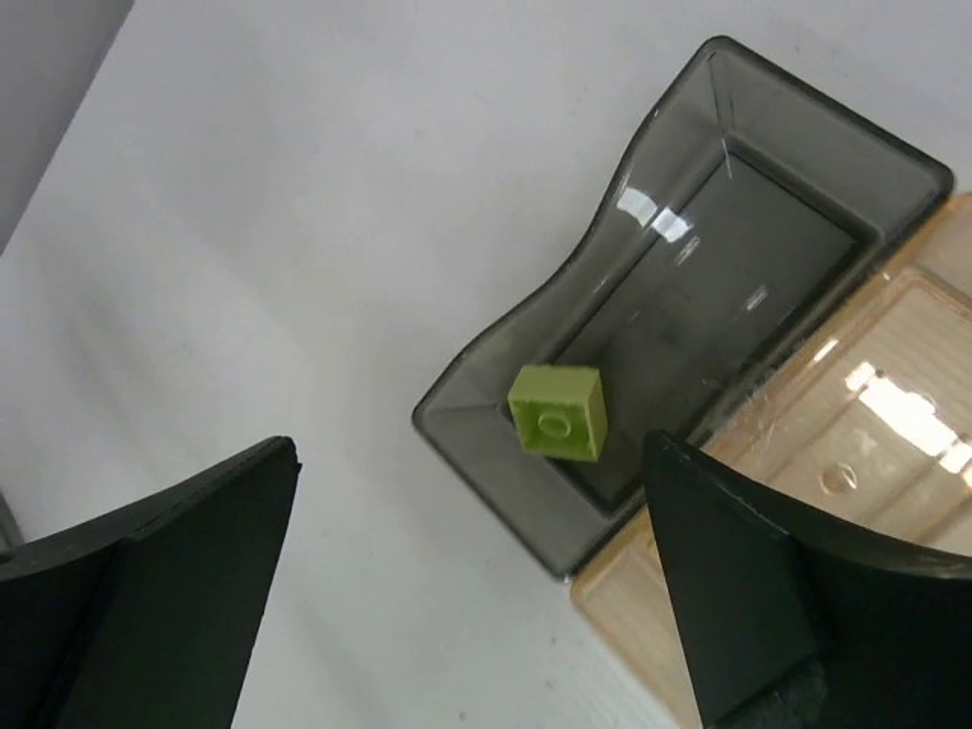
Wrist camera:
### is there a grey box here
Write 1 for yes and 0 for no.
1

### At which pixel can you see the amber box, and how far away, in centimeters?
851,442, 21 cm

